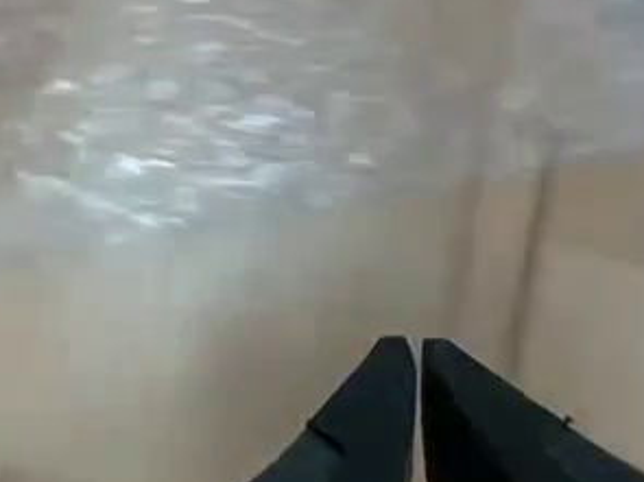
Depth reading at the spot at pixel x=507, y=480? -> Approximately 6.3 centimeters.
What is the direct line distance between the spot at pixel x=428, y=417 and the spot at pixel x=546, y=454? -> They're about 2.4 centimeters apart.
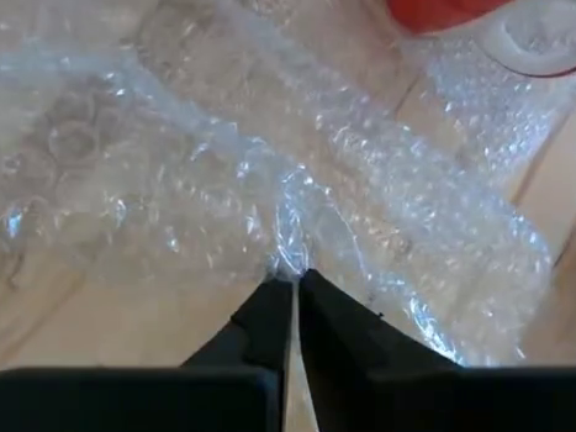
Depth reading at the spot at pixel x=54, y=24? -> Approximately 18.2 centimeters.
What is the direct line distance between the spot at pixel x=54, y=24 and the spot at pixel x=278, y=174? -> They're about 12.9 centimeters apart.
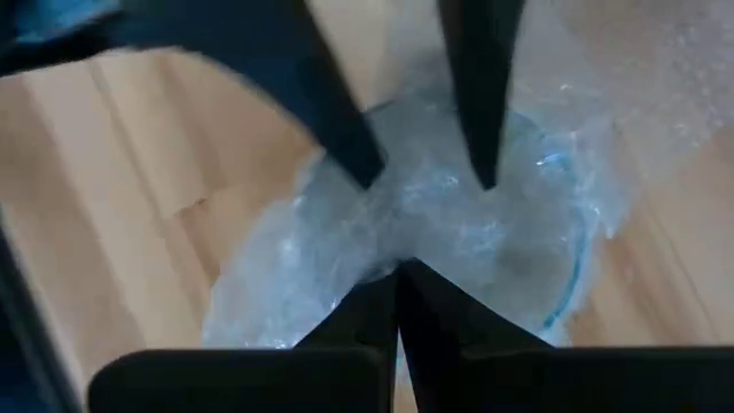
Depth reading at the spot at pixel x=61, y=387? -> Approximately 22.4 centimeters.
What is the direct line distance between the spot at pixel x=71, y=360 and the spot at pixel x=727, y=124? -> They're about 41.4 centimeters apart.
